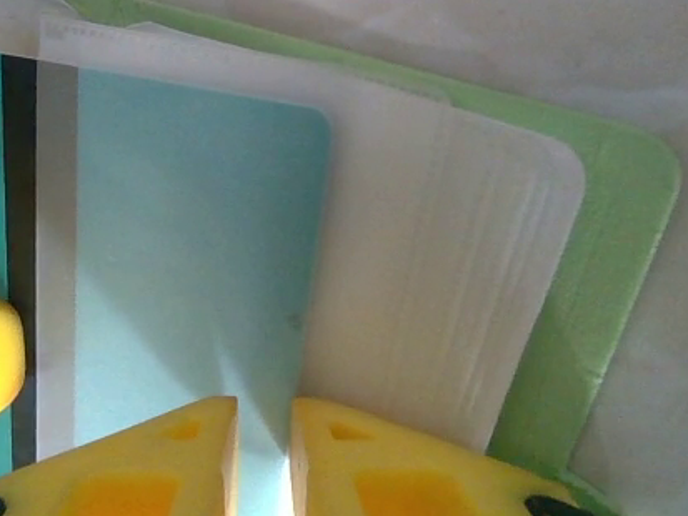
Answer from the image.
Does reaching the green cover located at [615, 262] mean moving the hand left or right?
Right
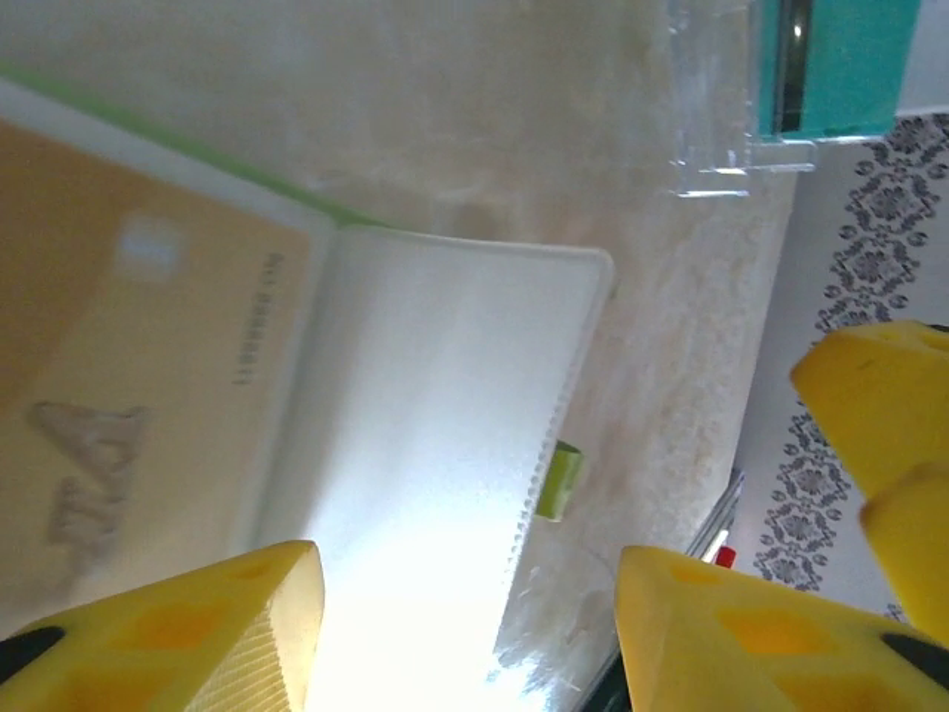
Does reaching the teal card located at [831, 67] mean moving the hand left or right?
Right
